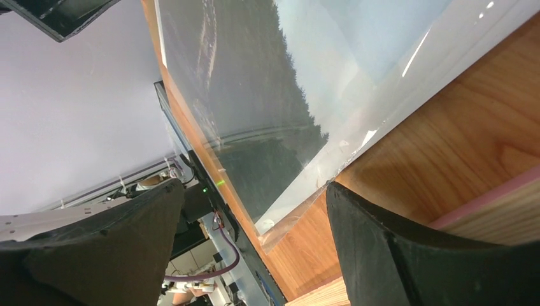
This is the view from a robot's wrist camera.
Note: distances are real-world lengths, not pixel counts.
Operator: how far away is the point at (86, 264) from the point at (173, 104)
Roughly is fine.
Robot: 0.51 m.
Operator: Along the viewing direction, how far away is the point at (175, 24)? Roughly is fine.
Robot: 0.30 m.
Operator: How far is the point at (514, 17) from me, looking through this camera? Roughly is fine.
Robot: 0.06 m.
Operator: Can you tell how far the point at (173, 104) is from the camera? Roughly is fine.
Robot: 0.54 m.
Operator: Report the depth value at the point at (286, 130). Roughly is fine.
Robot: 0.18 m.
Operator: Give the range difference of the point at (71, 131) relative to the point at (86, 264). Roughly is fine.
Robot: 0.56 m.
Operator: What's the depth to the point at (102, 16)? Roughly is fine.
Robot: 0.49 m.
Operator: how far between the point at (286, 130) and the point at (175, 24)
Roughly is fine.
Robot: 0.21 m.
